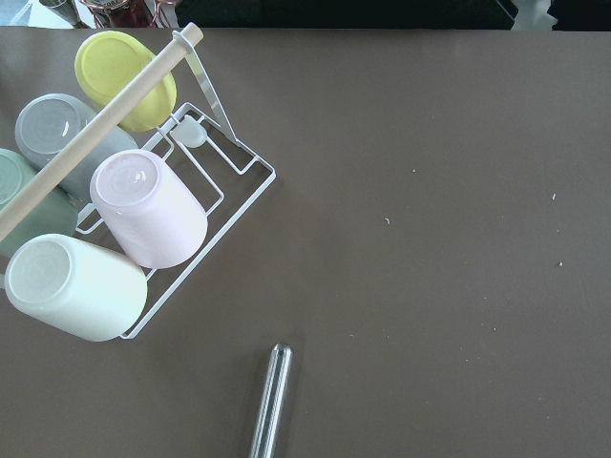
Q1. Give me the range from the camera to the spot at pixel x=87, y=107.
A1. about 33.9 cm

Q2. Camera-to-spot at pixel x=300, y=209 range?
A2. about 46.9 cm

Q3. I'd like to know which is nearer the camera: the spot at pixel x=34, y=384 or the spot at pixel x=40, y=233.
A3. the spot at pixel x=40, y=233

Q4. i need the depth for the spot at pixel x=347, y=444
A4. about 41.4 cm

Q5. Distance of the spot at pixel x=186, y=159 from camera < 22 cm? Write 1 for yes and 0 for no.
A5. 0

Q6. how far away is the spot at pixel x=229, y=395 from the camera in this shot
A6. about 42.7 cm

